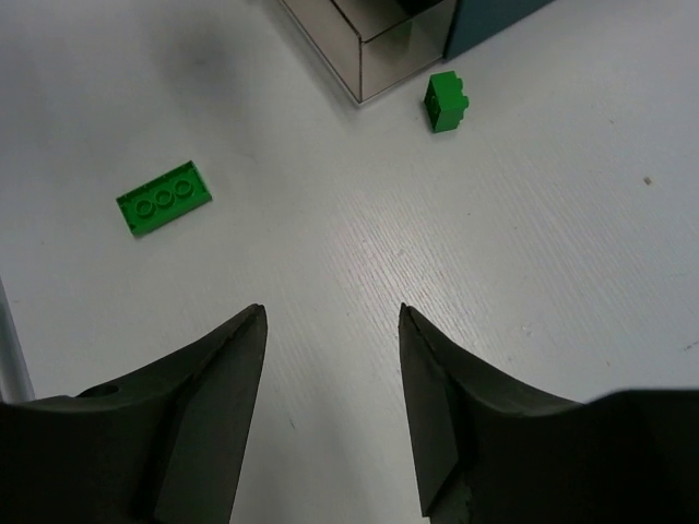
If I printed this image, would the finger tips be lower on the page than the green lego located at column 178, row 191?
yes
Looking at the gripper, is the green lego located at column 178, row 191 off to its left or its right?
left
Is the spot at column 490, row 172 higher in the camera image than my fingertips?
yes
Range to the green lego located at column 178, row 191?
~32.6 cm
